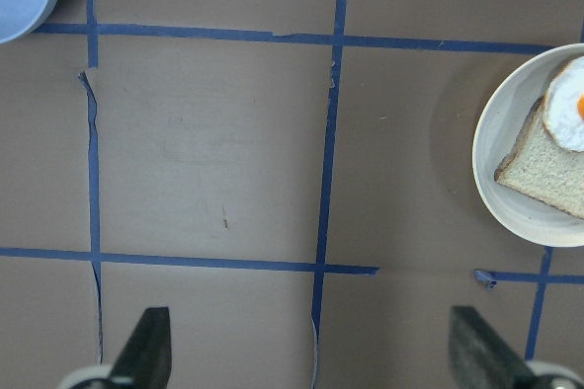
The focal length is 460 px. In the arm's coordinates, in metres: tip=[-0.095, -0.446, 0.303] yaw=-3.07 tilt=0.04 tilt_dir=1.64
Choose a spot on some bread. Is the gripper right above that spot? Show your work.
Bread: at (542, 171)
Spot straight below the gripper: (284, 164)
Gap right in the image ≈ 0.254 m
Gap up in the image ≈ -0.009 m
Image right, in the arm's axes = (cos(yaw), sin(yaw)) = (cos(-3.07), sin(-3.07)) = (-0.997, -0.072)
Image up, in the arm's axes = (-sin(yaw), cos(yaw)) = (0.072, -0.997)
Move = gap right × image right + gap up × image up = 0.254 × (-0.997, -0.072) + (-0.009) × (0.072, -0.997) = (-0.254, -0.009) m
New position = tip + move = (-0.095, -0.446) + (-0.254, -0.009) = (-0.349, -0.455) m
Length of the move = √((-0.254)² + (-0.009)²) = 0.254 m
Lined up (within 0.02 m)? 0.254 ≥ 0.02, so no
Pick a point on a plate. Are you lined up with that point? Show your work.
Plate: at (532, 220)
Spot straight below the gripper: (284, 164)
Gap right in the image ≈ 0.253 m
Gap up in the image ≈ -0.063 m
Image right, in the arm's axes = (cos(yaw), sin(yaw)) = (cos(-3.07), sin(-3.07)) = (-0.997, -0.072)
Image up, in the arm's axes = (-sin(yaw), cos(yaw)) = (0.072, -0.997)
Move = gap right × image right + gap up × image up = 0.253 × (-0.997, -0.072) + (-0.063) × (0.072, -0.997) = (-0.257, 0.045) m
New position = tip + move = (-0.095, -0.446) + (-0.257, 0.045) = (-0.352, -0.401) m
Length of the move = √((-0.257)² + 0.045²) = 0.261 m
Lined up (within 0.02 m)? 0.261 ≥ 0.02, so no
